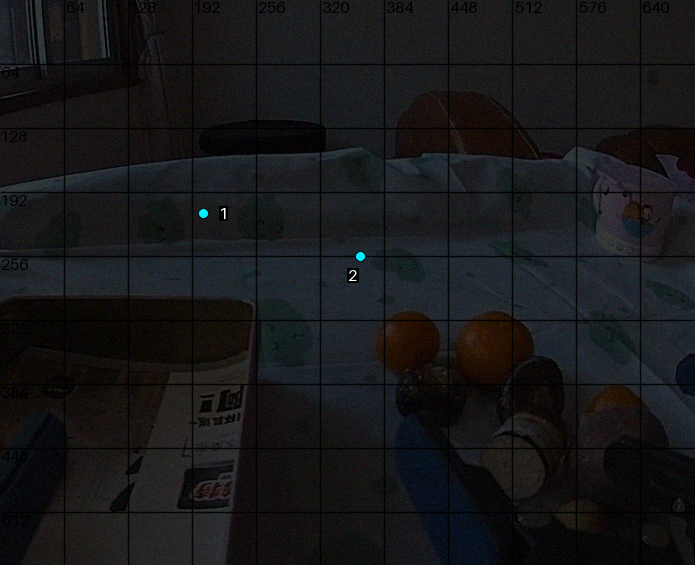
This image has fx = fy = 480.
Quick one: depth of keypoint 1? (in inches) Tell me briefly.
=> Roughly 16.3 in.
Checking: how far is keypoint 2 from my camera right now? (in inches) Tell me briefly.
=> About 16.1 in.
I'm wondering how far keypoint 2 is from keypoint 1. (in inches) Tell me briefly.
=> Approximately 5.7 in.
